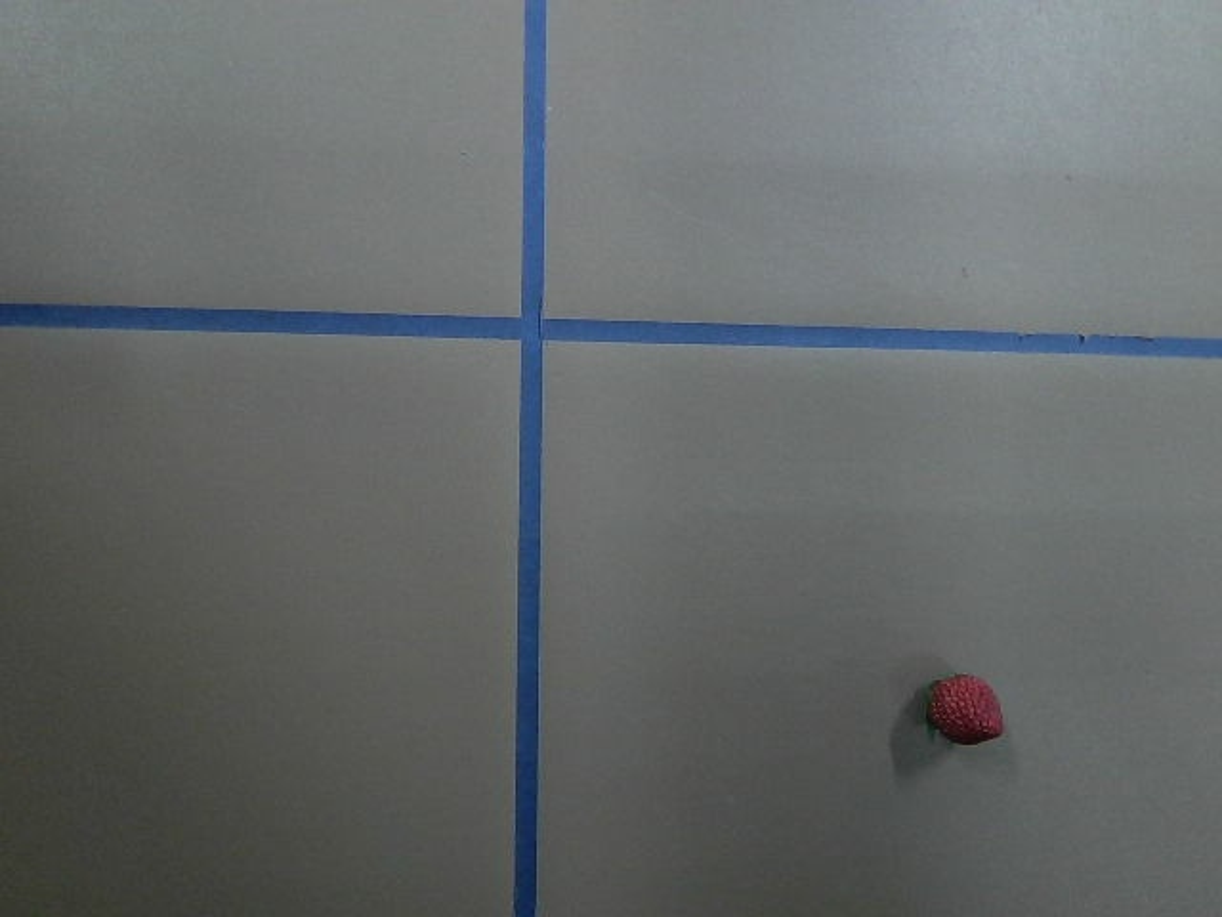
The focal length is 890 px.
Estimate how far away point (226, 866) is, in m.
0.38
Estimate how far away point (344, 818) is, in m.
0.39
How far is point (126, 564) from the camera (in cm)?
38.2
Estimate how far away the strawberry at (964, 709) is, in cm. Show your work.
Actual size ~ 3.0 cm
Endpoints: (927, 709), (999, 709)
Size in the image = 999 - 927 = 72 px
Depth = focal length * actual size / size in the image = 890 * 3.0 / 72 = 37.1 cm
